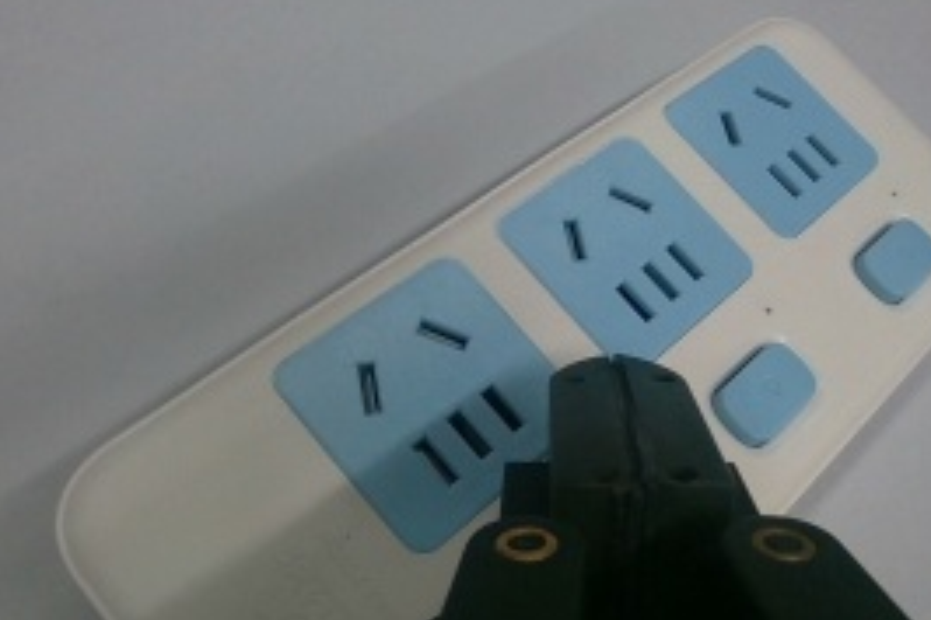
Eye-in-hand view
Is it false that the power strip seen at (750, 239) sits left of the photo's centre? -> yes
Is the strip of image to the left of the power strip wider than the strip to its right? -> yes
